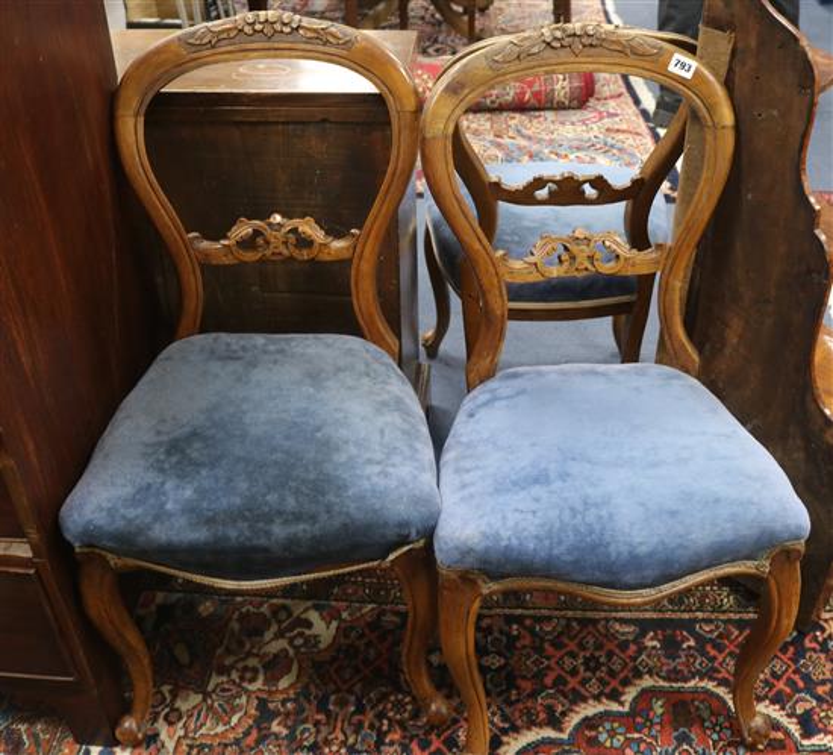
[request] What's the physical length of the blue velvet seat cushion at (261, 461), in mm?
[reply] about 430 millimeters
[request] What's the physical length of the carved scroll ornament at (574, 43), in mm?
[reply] about 199 millimeters
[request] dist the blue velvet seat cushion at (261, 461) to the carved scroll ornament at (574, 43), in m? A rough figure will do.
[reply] about 0.65 meters
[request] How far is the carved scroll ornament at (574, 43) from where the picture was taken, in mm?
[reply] about 1725 millimeters
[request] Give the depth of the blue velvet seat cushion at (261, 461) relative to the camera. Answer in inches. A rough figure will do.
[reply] about 66 inches
